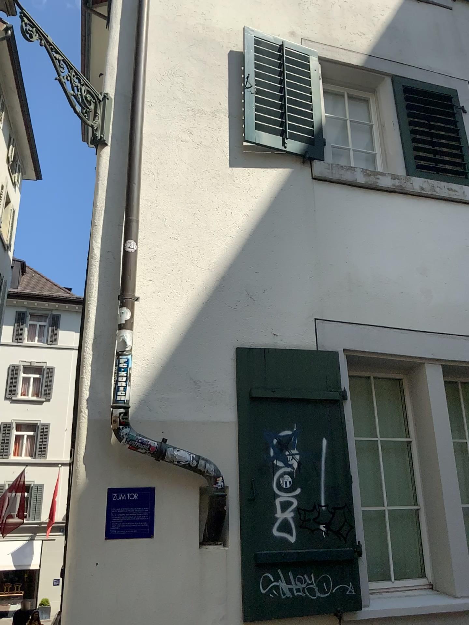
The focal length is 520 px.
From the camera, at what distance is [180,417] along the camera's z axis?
11.0 ft

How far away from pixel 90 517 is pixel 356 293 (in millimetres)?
2452

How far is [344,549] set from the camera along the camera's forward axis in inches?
133

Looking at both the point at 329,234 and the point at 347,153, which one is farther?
the point at 347,153

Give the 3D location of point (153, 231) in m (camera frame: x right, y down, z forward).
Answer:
(-0.58, -0.56, 3.73)

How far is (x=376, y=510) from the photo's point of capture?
3971 mm

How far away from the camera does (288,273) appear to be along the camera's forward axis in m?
3.94

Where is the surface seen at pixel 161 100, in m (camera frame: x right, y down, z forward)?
(-0.59, -1.67, 4.12)

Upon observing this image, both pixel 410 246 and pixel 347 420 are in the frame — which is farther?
pixel 410 246

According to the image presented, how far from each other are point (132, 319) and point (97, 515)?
1.21m

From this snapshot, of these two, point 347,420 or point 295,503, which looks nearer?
point 295,503

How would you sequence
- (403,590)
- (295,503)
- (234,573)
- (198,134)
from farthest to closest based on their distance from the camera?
(198,134)
(403,590)
(295,503)
(234,573)

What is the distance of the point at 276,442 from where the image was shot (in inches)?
136

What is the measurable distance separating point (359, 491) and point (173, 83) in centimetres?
348

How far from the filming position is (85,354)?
3.31 metres

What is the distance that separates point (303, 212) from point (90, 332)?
1.91 m

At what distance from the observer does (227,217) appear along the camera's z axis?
396cm

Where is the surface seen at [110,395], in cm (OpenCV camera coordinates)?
(-79, 53, 327)

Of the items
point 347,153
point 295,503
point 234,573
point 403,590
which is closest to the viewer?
point 234,573

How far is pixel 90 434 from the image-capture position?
3.14 metres

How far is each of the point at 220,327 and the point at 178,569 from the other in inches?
60.5

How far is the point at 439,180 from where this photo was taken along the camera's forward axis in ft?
15.4

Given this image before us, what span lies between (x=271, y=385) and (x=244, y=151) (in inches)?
74.8
